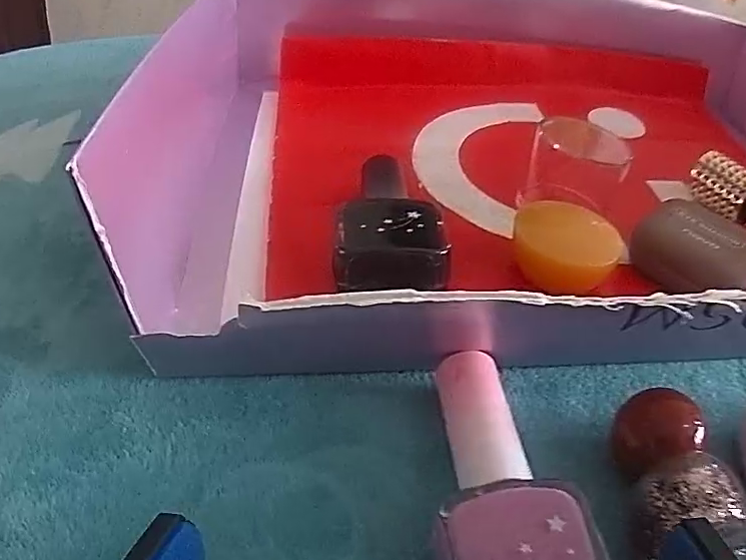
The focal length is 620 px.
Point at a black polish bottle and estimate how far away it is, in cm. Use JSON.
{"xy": [392, 229], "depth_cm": 18.0}
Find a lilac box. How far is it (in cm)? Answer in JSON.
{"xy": [194, 134], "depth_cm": 21.7}
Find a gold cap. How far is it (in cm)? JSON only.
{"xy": [730, 184], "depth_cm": 23.6}
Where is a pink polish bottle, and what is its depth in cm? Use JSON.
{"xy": [520, 552], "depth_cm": 11.9}
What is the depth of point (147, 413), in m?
0.154
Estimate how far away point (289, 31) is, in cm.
28.8
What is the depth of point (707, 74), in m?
0.326
